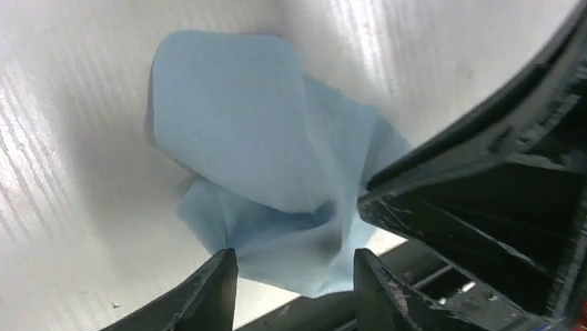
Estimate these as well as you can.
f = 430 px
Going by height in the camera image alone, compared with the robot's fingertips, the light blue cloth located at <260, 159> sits higher.
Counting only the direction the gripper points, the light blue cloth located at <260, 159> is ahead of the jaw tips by 1.3 inches.
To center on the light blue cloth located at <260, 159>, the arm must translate left.
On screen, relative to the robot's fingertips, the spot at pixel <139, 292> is lower.
